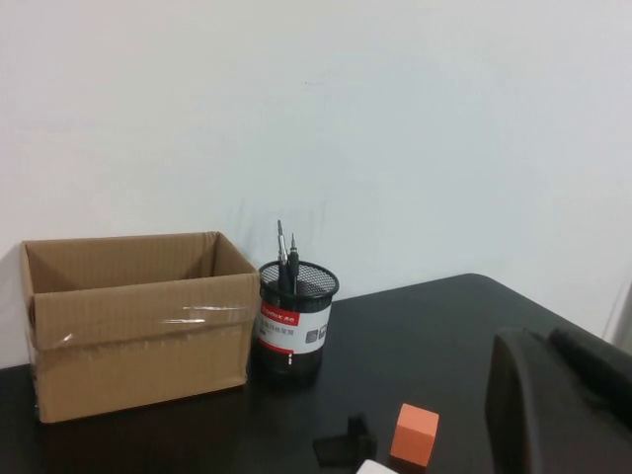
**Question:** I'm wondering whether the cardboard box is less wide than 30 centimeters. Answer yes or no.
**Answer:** yes

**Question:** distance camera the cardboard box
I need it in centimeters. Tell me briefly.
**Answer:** 54.9 centimeters.

